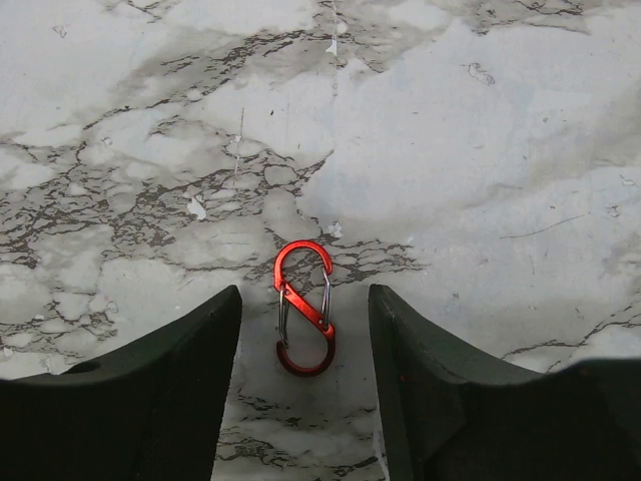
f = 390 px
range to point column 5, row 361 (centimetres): 15
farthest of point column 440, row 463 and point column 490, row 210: point column 490, row 210
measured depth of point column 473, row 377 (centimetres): 6
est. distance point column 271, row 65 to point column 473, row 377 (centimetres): 14
